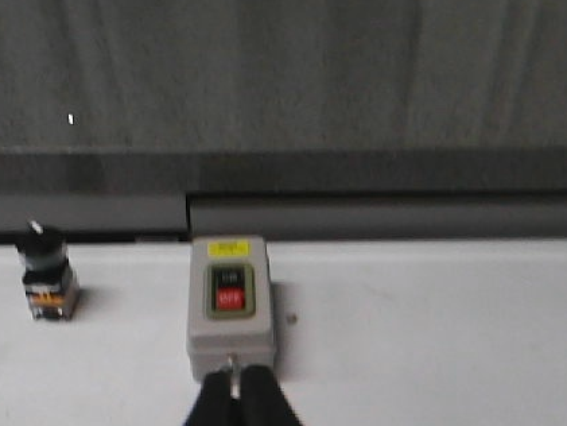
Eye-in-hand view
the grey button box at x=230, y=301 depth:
44.7cm
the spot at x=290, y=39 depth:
70.6cm
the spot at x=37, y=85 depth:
60.5cm
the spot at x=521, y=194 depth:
57.7cm
